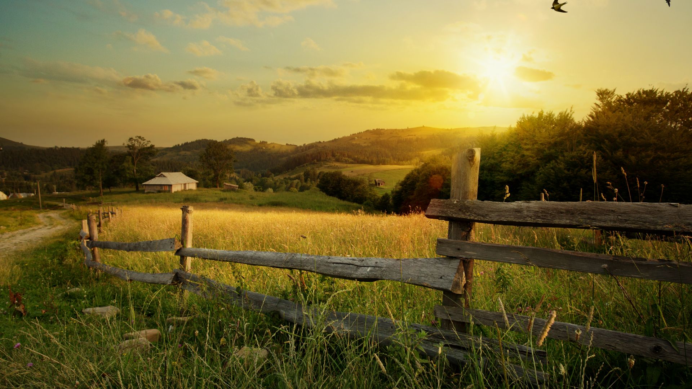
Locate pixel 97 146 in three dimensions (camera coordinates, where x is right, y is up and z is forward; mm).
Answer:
(-40737, 7828, 54188)

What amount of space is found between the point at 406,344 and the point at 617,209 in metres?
1.66

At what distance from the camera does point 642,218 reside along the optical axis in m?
2.09

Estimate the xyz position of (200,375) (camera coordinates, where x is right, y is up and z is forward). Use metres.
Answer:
(-1.15, -1.44, 2.62)

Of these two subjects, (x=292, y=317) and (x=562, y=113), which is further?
(x=562, y=113)

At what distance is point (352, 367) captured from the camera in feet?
7.28

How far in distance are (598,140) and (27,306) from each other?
24.2 meters

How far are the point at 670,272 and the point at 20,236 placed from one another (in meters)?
24.4

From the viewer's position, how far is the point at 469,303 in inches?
104

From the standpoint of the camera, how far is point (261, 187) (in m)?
69.9

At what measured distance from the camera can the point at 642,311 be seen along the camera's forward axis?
10.1ft

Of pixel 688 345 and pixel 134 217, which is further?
pixel 134 217

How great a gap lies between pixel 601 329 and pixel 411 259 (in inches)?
52.9

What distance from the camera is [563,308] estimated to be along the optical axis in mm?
3582

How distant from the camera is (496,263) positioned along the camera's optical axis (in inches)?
206

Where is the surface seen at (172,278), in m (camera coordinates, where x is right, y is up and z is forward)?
(-2.64, -1.28, 5.04)

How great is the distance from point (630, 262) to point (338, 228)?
7.42 meters

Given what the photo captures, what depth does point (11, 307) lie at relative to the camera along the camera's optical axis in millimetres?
5121

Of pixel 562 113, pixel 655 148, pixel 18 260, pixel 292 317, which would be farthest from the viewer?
pixel 562 113

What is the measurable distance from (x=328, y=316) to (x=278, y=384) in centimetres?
108

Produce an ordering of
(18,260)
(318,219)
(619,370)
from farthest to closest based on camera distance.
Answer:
1. (318,219)
2. (18,260)
3. (619,370)

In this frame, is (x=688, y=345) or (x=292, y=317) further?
(x=292, y=317)

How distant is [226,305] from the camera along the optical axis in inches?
158
